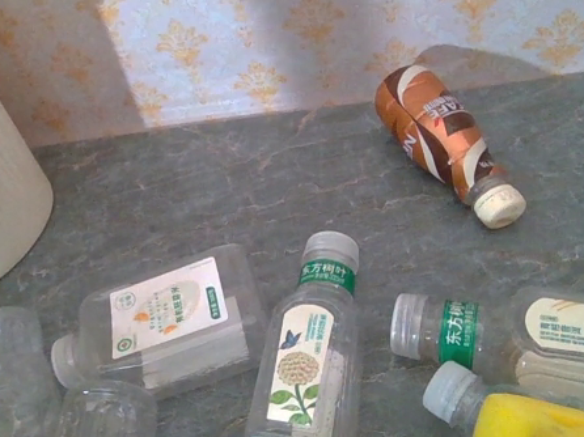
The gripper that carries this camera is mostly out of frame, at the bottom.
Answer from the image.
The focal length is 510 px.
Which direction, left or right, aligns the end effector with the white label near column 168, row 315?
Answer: My answer: left.
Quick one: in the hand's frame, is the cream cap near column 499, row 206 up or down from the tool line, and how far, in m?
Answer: The TCP, moving up or down in the gripper's frame to center on the cream cap near column 499, row 206, needs to go 0.077 m down.
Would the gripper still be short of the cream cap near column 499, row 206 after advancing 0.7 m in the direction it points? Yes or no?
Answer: No
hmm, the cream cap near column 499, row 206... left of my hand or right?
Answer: Going by the photo, right.
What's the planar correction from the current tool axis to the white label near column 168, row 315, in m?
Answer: Move the gripper 0.036 m left and 0.145 m down.
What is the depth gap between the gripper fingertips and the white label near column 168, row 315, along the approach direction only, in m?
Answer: Roughly 0.232 m.
